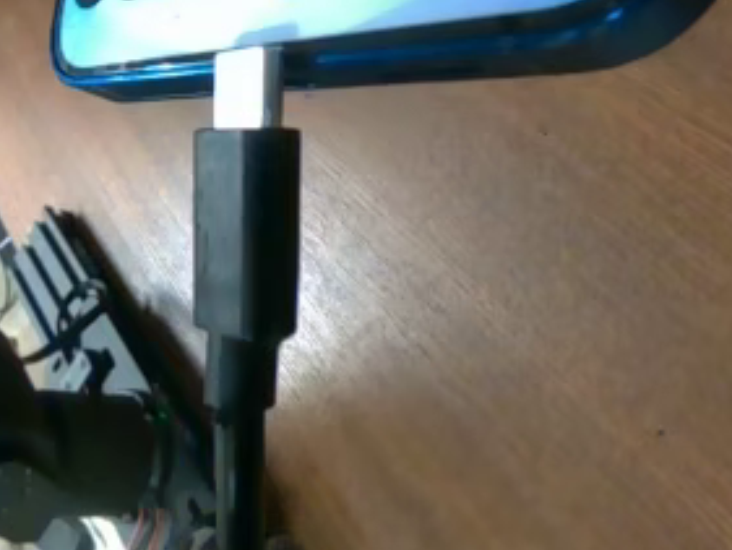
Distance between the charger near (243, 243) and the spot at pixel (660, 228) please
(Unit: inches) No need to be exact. Approx. 10 inches.
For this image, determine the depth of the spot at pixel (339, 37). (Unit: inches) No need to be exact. Approx. 3 inches.
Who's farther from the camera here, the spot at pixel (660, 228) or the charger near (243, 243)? The spot at pixel (660, 228).
